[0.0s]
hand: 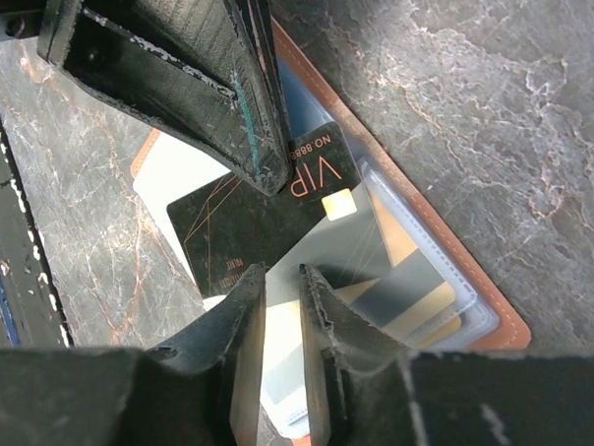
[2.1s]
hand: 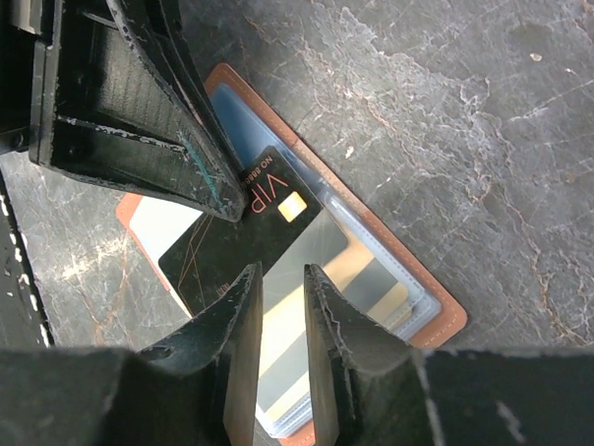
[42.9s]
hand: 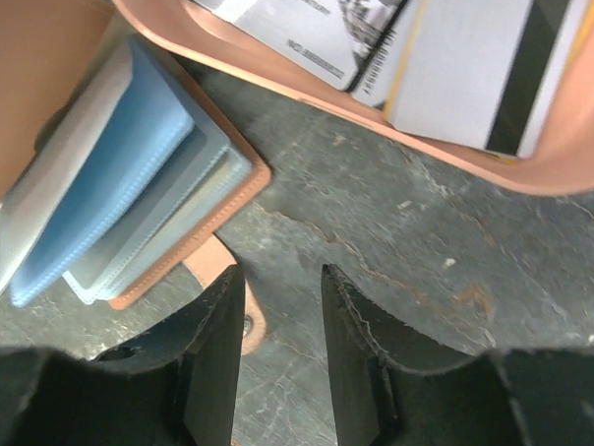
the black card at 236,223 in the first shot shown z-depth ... 16.4 cm
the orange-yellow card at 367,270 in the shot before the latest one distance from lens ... 18.0 cm
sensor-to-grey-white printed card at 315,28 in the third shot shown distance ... 16.2 cm
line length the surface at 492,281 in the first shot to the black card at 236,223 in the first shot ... 9.2 cm
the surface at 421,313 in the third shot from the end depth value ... 14.1 cm
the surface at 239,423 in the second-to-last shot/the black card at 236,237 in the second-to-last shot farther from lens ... the black card at 236,237 in the second-to-last shot
